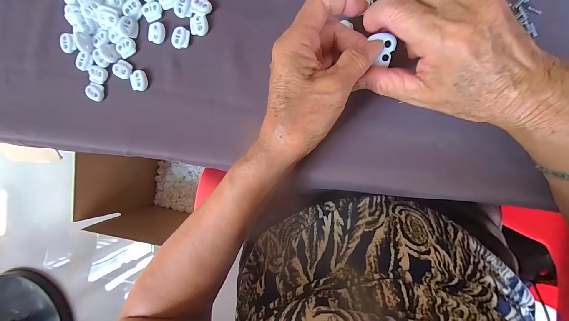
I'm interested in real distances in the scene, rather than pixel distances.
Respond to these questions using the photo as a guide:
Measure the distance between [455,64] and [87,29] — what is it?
364 mm

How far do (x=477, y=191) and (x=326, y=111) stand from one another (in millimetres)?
173

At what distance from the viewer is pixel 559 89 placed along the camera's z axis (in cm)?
16.0

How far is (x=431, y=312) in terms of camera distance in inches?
7.57

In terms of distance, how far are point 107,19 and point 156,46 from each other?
5.9 cm

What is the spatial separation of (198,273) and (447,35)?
0.259m

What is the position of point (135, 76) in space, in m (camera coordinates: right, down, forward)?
(-0.166, -0.094, 0.277)

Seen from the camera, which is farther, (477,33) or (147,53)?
(147,53)

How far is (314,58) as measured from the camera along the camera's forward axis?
0.181 meters

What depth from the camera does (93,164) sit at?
59.4 cm

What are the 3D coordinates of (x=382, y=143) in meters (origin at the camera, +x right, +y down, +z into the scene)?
(0.097, -0.017, 0.246)

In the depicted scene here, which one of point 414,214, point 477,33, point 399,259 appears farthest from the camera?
point 414,214

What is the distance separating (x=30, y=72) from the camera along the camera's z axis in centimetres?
30.9

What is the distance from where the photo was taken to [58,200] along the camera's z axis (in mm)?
1091

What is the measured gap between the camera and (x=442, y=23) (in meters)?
0.150

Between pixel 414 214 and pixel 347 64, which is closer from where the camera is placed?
pixel 347 64

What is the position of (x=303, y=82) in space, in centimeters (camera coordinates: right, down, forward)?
(1.3, -5.4, 17.3)

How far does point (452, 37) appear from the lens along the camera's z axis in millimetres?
149

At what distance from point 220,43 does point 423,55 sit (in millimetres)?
193

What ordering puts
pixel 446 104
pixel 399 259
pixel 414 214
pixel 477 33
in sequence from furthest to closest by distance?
1. pixel 414 214
2. pixel 399 259
3. pixel 446 104
4. pixel 477 33

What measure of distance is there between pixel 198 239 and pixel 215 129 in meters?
0.118

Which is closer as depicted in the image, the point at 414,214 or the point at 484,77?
the point at 484,77

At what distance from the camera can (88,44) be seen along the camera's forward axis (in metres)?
0.282
